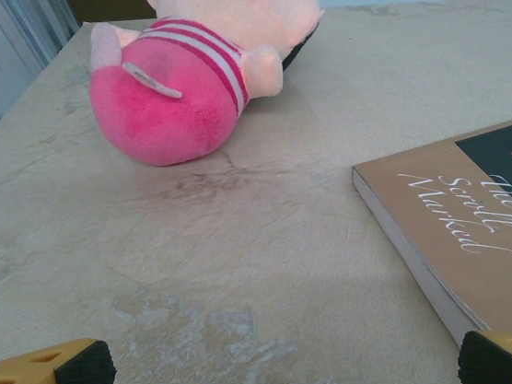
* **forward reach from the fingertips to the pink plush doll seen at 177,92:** 5 inches
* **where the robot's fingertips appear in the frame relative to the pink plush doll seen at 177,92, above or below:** below
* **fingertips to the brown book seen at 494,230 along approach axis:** 3 inches
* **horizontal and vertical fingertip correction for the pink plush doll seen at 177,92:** 2 inches left, 2 inches up
